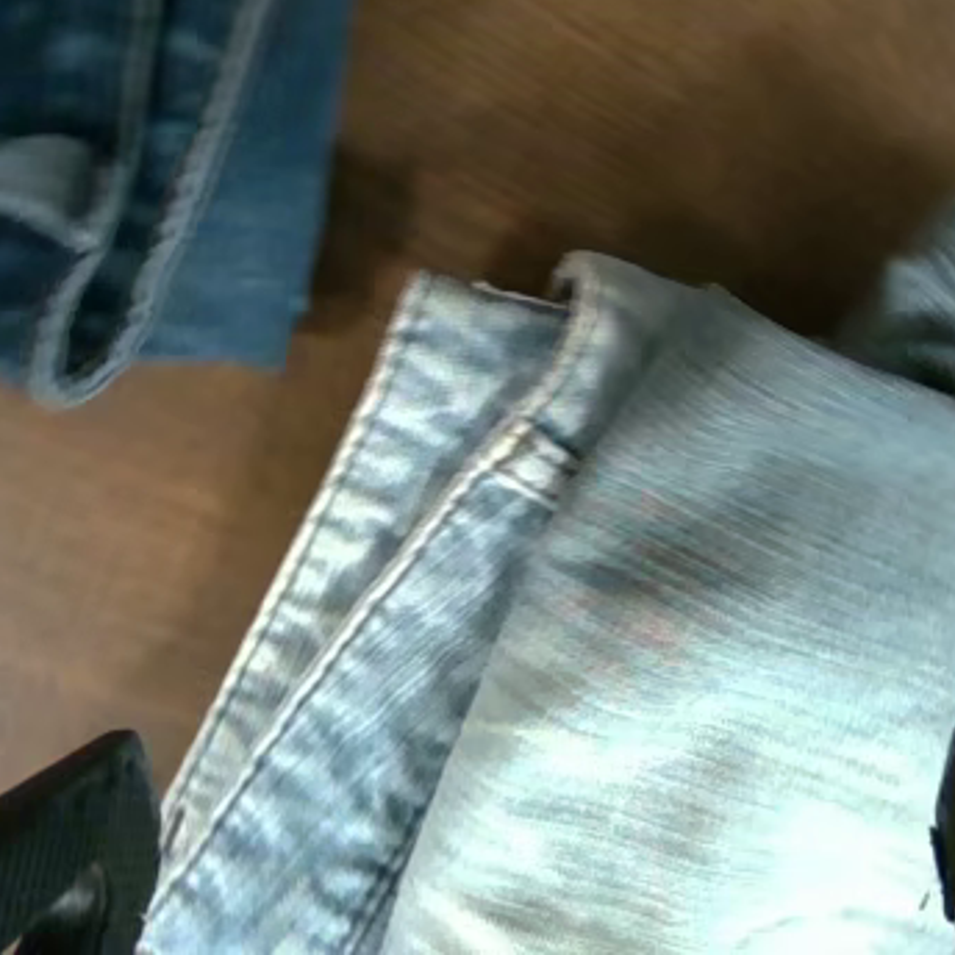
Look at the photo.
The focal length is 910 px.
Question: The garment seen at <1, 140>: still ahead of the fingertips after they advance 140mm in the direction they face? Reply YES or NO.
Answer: NO

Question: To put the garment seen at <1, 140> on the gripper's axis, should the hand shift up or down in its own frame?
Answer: up

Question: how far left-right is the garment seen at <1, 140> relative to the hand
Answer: 7.5cm left

